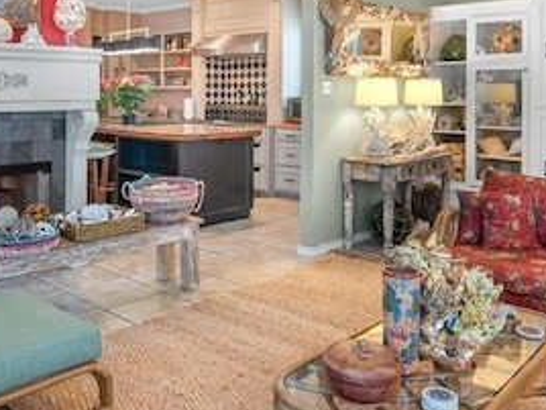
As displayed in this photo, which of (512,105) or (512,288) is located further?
(512,105)

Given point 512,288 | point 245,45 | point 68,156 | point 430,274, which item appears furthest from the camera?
point 245,45

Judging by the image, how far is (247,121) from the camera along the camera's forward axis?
8237 millimetres

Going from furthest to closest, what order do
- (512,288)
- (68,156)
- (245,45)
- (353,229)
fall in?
(245,45), (353,229), (68,156), (512,288)

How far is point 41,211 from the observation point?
3.42 metres

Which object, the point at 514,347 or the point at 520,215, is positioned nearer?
the point at 514,347

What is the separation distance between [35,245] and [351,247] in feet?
9.12

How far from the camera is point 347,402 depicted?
1918 mm

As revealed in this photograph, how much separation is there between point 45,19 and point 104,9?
575cm

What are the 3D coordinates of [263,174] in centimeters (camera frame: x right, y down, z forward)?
(-12, -42, 795)

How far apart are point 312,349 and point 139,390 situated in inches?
35.9

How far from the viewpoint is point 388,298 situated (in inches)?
83.9

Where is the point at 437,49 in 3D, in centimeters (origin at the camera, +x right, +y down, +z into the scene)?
(162, -154, 597)

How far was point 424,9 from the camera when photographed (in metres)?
5.92

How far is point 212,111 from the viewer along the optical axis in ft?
28.5

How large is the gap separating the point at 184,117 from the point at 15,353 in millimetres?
7097

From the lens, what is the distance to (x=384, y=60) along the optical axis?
5.36m

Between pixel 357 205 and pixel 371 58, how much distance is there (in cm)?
128

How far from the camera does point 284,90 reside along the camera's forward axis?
7626mm

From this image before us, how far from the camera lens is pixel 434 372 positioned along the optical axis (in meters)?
2.11

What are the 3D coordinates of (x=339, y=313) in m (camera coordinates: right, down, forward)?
(0.39, 0.62, 3.77)

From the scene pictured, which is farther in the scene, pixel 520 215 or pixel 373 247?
pixel 373 247

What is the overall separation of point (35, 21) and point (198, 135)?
77.0 inches
